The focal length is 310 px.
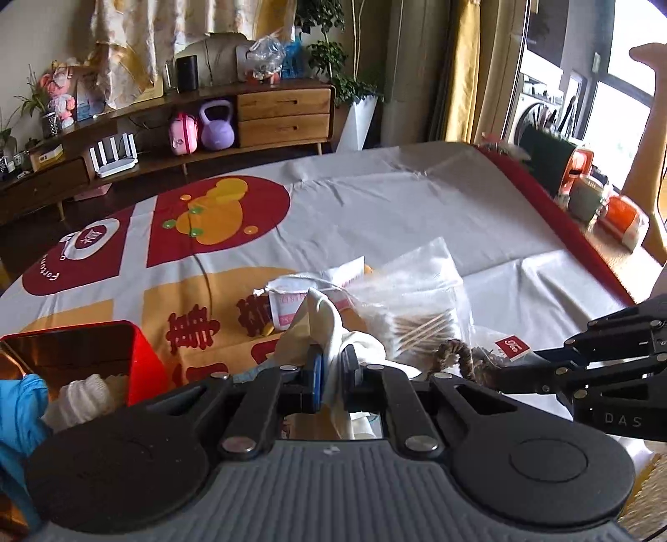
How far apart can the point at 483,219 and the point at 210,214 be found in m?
0.423

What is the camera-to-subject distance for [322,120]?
1.548m

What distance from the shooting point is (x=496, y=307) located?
0.316m

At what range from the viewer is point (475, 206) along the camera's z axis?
48.5 centimetres

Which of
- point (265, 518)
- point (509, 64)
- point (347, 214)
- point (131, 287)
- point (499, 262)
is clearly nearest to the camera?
point (265, 518)

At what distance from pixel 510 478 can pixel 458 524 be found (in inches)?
0.60

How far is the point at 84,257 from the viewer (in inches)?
13.47

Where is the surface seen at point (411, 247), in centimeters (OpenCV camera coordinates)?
(10.4, -3.9, 39.0)

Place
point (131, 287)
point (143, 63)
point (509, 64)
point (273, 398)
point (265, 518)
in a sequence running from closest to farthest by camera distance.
point (265, 518) < point (273, 398) < point (131, 287) < point (143, 63) < point (509, 64)

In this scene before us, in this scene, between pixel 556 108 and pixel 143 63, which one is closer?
pixel 143 63

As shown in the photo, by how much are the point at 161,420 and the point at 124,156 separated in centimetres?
184.1

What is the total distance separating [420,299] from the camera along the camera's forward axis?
272 millimetres

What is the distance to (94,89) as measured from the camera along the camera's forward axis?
1.090 meters

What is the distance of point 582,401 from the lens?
101 millimetres

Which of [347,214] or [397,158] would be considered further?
[397,158]

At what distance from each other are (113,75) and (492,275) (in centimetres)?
182.2

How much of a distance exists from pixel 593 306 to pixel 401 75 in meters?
1.708

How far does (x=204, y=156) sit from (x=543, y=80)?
227.4 centimetres

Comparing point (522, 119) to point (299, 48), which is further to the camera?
point (522, 119)

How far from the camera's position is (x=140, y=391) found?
0.173 metres

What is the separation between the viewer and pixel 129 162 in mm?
1334

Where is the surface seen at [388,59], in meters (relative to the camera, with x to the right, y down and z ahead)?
(0.349, -1.309, 1.521)

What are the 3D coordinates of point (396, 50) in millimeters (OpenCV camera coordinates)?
(386, -1320, 1430)
